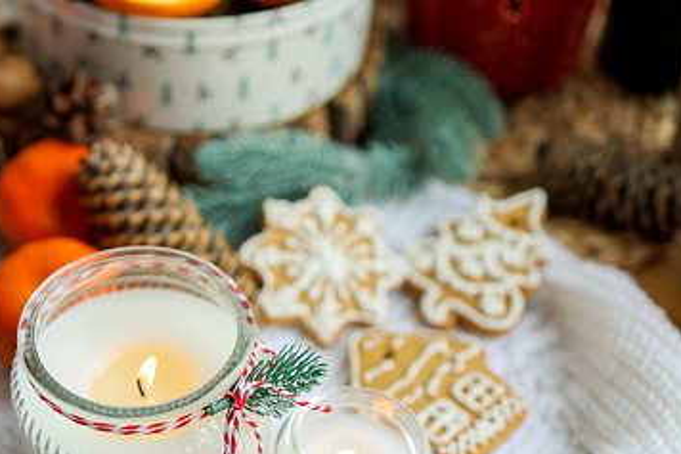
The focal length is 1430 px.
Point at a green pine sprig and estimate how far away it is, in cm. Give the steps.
Pixel: (391, 161)
Edges: (196, 200), (498, 100)
Apparent size = sqrt((498 - 196)**2 + (200 - 100)**2) = 318 px
Actual size ~ 14.2 cm
Distance = focal length * actual size / apparent size = 1430 * 14.2 / 318 = 63.9 cm
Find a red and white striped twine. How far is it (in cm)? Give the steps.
Pixel: (197, 416)
Edges: (56, 412), (328, 408)
Apparent size = sqrt((328 - 56)**2 + (412 - 408)**2) = 272 px
Actual size ~ 8.8 cm
Distance = focal length * actual size / apparent size = 1430 * 8.8 / 272 = 46.3 cm
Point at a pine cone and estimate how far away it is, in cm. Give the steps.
Pixel: (148, 209)
Edges: (83, 163), (257, 286)
Apparent size = sqrt((257 - 83)**2 + (286 - 163)**2) = 213 px
Actual size ~ 8.5 cm
Distance = focal length * actual size / apparent size = 1430 * 8.5 / 213 = 57.1 cm
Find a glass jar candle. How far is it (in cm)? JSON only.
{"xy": [142, 385], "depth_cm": 48.1}
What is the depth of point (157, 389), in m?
0.49
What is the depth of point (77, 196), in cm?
59.2
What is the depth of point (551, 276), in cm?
59.8
